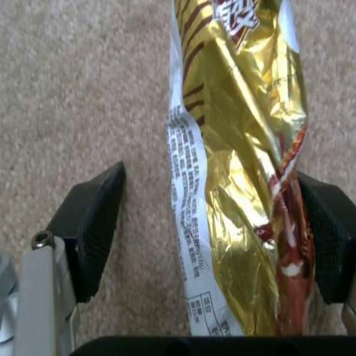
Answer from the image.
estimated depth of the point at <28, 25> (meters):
0.146
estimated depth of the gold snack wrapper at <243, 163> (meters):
0.096
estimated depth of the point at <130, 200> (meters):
0.131
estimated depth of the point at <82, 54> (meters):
0.144
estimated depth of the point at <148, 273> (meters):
0.125
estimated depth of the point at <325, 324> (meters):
0.124
